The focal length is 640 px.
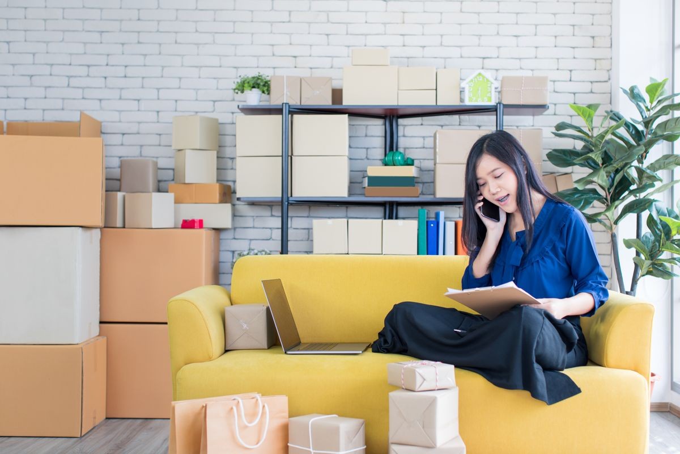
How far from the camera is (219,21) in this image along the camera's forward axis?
4.12 m

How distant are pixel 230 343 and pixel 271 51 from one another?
7.24 feet

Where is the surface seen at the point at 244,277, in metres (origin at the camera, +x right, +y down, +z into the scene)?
(-0.43, 0.23, 2.88)

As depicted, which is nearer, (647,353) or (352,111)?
(647,353)

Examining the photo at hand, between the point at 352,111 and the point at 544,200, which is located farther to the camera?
the point at 352,111

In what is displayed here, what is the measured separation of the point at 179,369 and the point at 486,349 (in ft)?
3.68

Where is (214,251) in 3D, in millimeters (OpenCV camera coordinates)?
(-757, 145, 3883)

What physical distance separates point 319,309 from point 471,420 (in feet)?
2.95

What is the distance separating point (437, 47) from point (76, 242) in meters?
2.46

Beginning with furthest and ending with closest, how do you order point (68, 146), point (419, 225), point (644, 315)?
point (419, 225)
point (68, 146)
point (644, 315)

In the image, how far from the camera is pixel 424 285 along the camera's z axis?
9.17ft

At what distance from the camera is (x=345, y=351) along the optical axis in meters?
2.44

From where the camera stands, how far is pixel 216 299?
8.73 feet

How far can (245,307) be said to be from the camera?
8.50 feet

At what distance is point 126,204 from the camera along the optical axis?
3.53 metres

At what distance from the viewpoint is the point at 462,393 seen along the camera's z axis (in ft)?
6.98

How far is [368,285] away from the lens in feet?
9.22

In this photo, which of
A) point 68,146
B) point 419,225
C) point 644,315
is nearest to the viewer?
point 644,315

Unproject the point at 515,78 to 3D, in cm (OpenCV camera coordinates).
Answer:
(103, -86, 375)

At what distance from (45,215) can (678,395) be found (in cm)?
345

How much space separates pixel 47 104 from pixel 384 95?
2139mm

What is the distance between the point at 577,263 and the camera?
229 cm

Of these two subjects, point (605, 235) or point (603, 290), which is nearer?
point (603, 290)
